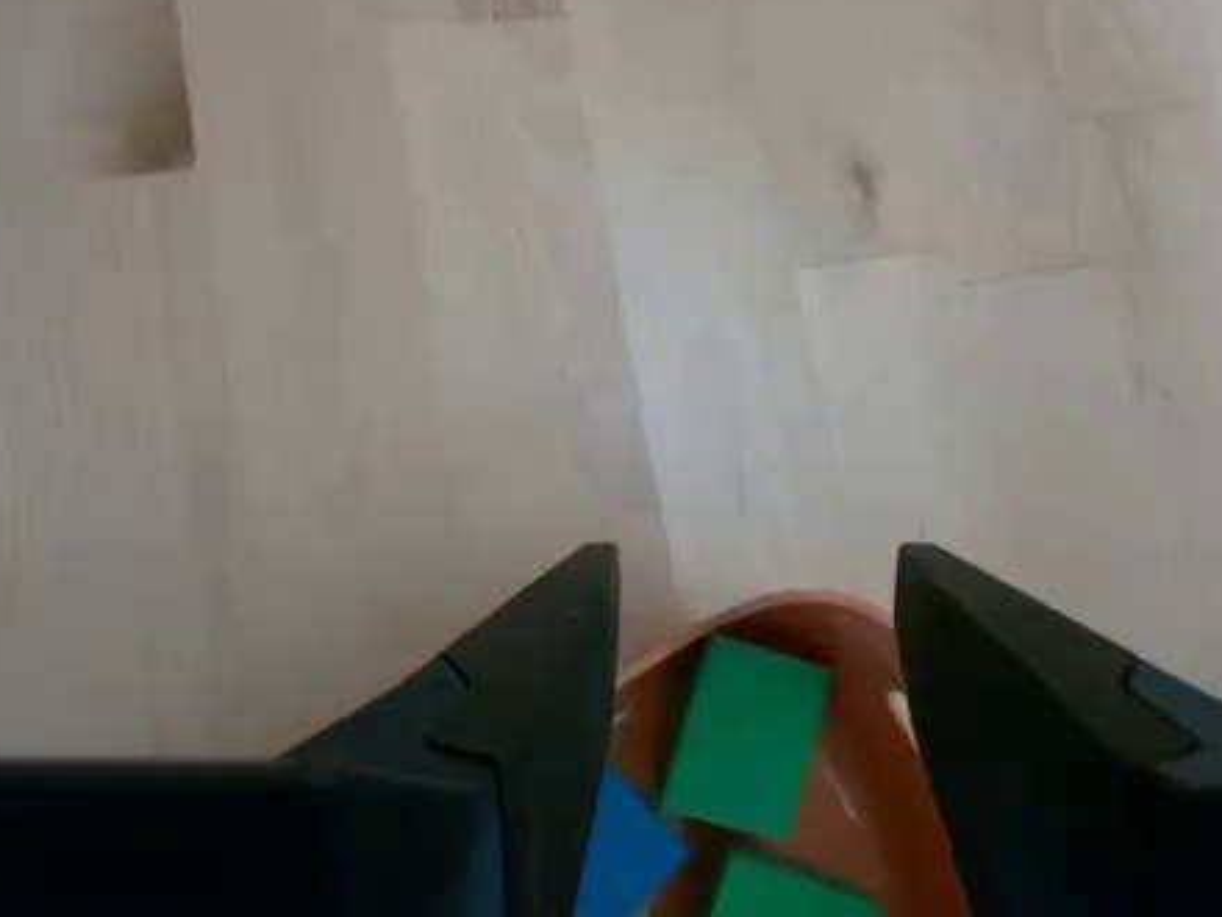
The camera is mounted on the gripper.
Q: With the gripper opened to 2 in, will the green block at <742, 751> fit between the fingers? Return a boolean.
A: True
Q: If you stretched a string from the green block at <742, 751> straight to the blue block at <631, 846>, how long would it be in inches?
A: 1.2 in.
